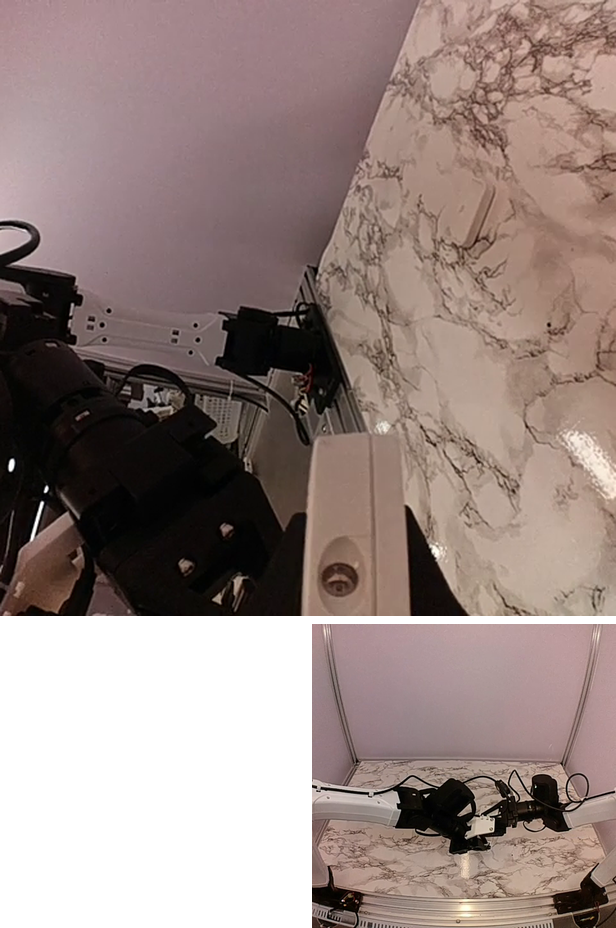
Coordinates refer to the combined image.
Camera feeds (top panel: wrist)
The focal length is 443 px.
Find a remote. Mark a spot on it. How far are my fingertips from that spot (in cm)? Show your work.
Where the fingertips would meet: pixel (348, 526), depth: about 9.4 cm
Remote: pixel (477, 217), depth: about 33.9 cm
Forward = object depth - fingertip depth = 33.9 - 9.4 = 24.5 cm
Right of the fingertips: about 10.8 cm
Down from the fingertips: about -12.1 cm
Total distance = sqrt(forward^2 + right^2 + down^2) = sqrt(24.5^2 + 10.8^2 + (-12.1)^2) = 29.4 cm
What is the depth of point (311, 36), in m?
0.602
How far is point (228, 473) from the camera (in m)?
0.152
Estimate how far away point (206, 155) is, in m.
0.664
